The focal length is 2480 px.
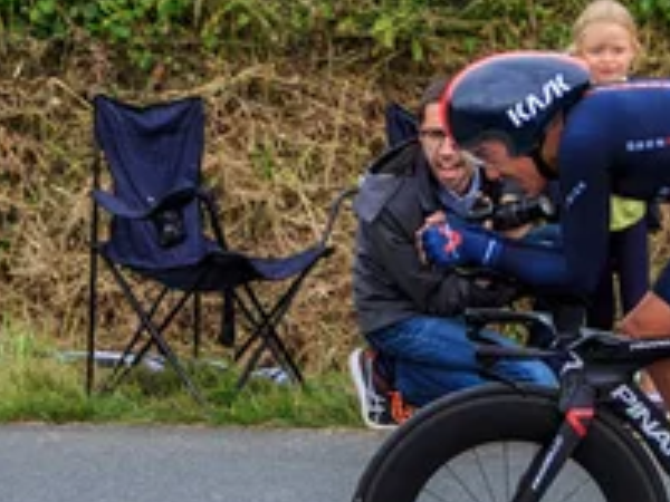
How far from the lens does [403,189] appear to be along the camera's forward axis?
8.67m

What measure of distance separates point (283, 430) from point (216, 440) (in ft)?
1.00

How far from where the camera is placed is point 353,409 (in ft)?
29.9

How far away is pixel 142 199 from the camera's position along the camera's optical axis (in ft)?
31.7

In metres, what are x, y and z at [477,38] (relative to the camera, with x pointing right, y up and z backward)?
(0.65, 0.98, -11.38)

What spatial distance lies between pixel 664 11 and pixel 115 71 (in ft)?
8.35

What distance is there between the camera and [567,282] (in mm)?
5900

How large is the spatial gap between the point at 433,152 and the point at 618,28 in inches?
32.0

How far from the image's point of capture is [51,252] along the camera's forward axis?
11146 millimetres

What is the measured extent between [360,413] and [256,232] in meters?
2.22

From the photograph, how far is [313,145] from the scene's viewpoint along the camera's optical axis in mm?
11285

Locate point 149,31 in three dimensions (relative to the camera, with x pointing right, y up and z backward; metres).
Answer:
(-0.85, 1.00, -11.41)

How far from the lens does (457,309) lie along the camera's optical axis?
27.6ft

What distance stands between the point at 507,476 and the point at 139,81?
19.0 feet

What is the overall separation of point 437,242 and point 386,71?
571cm

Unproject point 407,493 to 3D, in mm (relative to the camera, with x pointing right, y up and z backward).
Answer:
(173, -582, -5963)

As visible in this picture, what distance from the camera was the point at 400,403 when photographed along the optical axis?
869cm

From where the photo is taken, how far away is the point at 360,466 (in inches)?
331
